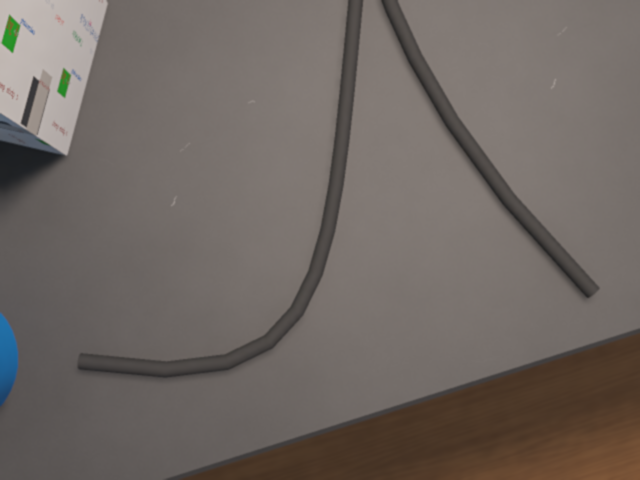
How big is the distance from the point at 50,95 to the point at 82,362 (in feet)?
0.324

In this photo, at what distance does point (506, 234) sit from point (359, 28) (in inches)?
3.87

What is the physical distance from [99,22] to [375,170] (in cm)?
12.2

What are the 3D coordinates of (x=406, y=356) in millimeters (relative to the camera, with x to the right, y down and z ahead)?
(33, 44, 326)

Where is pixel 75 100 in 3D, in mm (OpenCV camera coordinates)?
(-94, -53, 328)

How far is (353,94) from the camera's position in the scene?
0.331 m

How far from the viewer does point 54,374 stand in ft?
1.069

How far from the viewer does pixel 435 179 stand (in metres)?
0.333

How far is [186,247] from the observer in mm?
330

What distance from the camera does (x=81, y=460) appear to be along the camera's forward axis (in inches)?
12.71

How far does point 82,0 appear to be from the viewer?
0.310m

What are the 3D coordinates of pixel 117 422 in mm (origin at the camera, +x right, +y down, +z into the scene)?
(-77, 69, 324)

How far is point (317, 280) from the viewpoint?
1.062 feet

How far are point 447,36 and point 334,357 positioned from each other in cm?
13.3

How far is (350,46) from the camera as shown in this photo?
331mm

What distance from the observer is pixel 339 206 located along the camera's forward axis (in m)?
0.328

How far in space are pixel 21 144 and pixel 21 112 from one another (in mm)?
55

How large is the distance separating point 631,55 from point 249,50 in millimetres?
150
